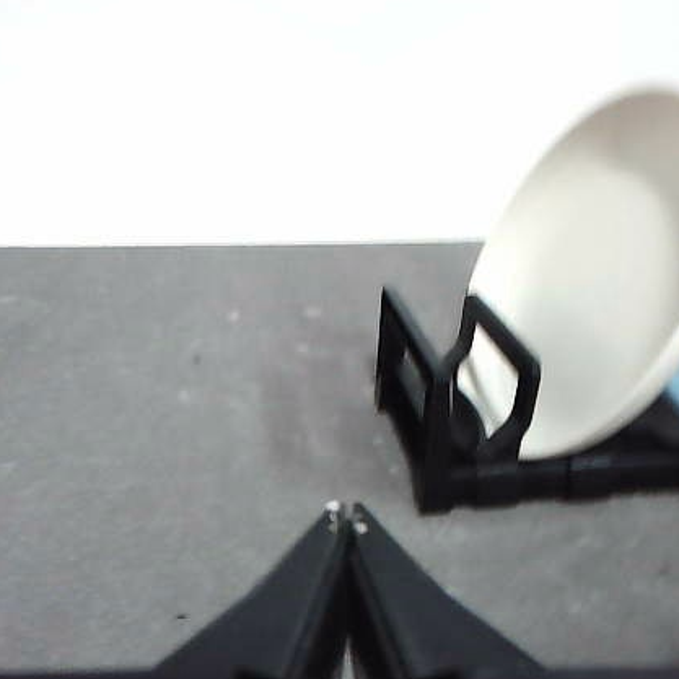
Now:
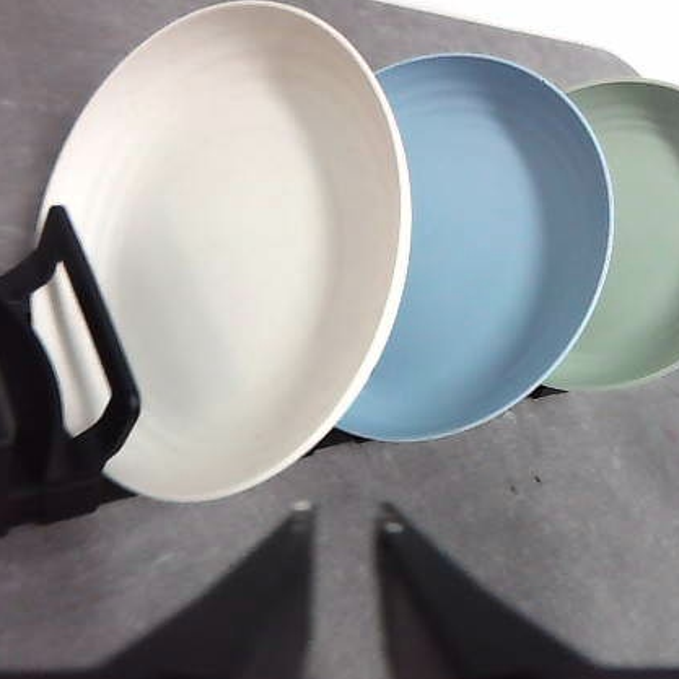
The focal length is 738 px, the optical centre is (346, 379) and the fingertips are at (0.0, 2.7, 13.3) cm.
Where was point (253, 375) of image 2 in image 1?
[625, 360]
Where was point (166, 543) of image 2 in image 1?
[583, 533]
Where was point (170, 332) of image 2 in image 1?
[561, 363]
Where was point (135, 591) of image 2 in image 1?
[558, 559]
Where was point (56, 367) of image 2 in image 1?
[476, 413]
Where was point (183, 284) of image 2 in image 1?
[568, 327]
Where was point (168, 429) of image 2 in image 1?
[569, 420]
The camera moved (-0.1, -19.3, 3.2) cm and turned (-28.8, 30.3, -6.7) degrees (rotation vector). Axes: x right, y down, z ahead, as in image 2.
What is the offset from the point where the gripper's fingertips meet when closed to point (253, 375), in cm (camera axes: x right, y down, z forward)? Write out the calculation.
Match in image 1: (625, 360)
Lens distortion: small
Without the rotation = (625, 360) rotated by (28.8, -30.3, 6.7) degrees = (248, -33)
Parallax in y = -33 - 375 = -408 px
Pixels from centre = -33 - 379 = -412 px
Depth = (focal length * move down - pixels from centre * move ahead) / parallax = (738 * (-19.3) - (-412) * 3.2) / (-408) = (-14243.4 - (-1318.4)) / (-408) = -12925 / (-408) = 31.7 cm
Right of the camera = (x - centre x) * depth / focal length = (253 - 346) * 31.7 / 738 = -4.0 cm
Down from the camera = (y - centre y) * depth / focal length = (375 - 379) * 31.7 / 738 = -0.2 cm
From the fingertips = (right, down, depth) - fingertips = (-4.0, -0.2, 31.7) - (0.0, 2.7, 13.3) = (-4.0, -2.9, 18.4) cm
Between the fingers? no
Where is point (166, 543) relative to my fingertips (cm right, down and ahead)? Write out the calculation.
Match in image 1: (583, 533)
Lens distortion: small
Without the rotation = (583, 533) rotated by (28.8, -30.3, 6.7) degrees = (179, 148)
Parallax in y = 148 - 543 = -395 px
Pixels from centre = 148 - 379 = -231 px
Depth = (focal length * move down - pixels from centre * move ahead) / parallax = (738 * (-19.3) - (-231) * 3.2) / (-395) = (-14243.4 - (-739.2)) / (-395) = -13504.2 / (-395) = 34.2 cm
Right of the camera = (x - centre x) * depth / focal length = (166 - 346) * 34.2 / 738 = -8.3 cm
Down from the camera = (y - centre y) * depth / focal length = (543 - 379) * 34.2 / 738 = 7.6 cm
From the fingertips = (right, down, depth) - fingertips = (-8.3, 7.6, 34.2) - (0.0, 2.7, 13.3) = (-8.3, 4.9, 20.9) cm
Between the fingers? no
